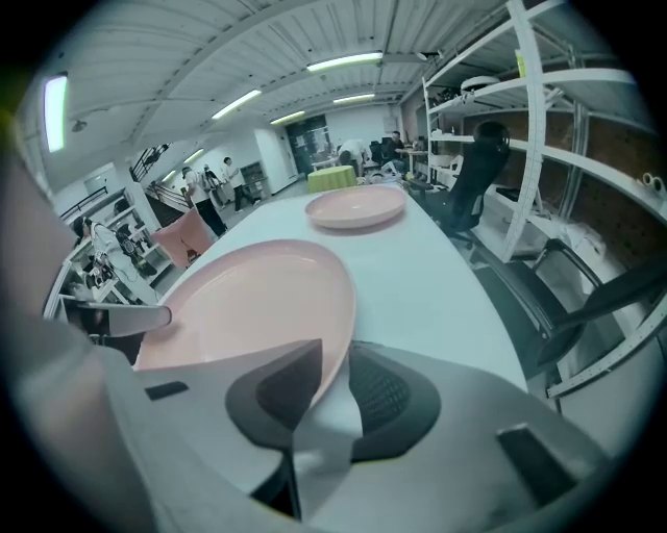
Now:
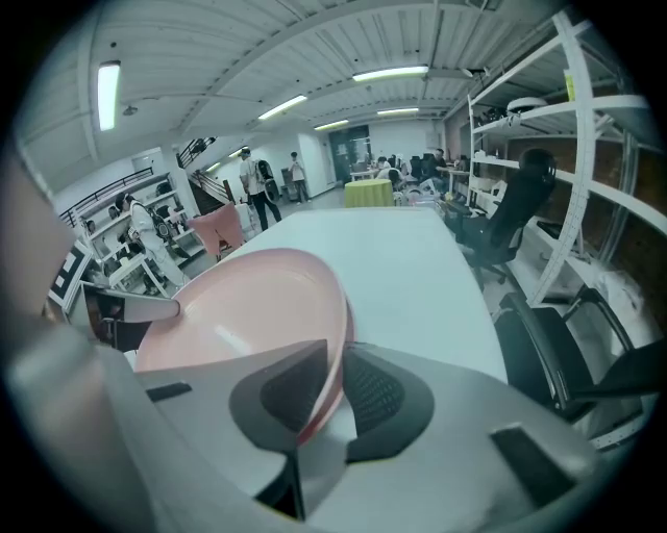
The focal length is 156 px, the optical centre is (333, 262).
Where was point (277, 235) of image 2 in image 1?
[251, 227]
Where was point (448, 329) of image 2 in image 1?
[429, 270]
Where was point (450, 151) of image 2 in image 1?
[408, 133]
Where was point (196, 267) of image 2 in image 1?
[167, 283]
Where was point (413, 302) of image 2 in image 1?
[393, 255]
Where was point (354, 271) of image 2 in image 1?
[335, 240]
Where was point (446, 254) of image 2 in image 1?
[414, 216]
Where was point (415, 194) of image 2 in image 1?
[377, 177]
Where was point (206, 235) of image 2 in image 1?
[173, 247]
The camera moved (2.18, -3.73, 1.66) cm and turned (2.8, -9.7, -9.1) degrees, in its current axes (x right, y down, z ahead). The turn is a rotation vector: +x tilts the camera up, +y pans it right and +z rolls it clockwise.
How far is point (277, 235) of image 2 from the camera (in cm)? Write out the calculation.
Same point in image 1: (251, 227)
Lens distortion: too large to triangulate
Depth ~ 51.1 cm
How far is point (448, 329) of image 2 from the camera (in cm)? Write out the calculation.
Same point in image 1: (429, 270)
Lens distortion: too large to triangulate
Depth ~ 15.4 cm
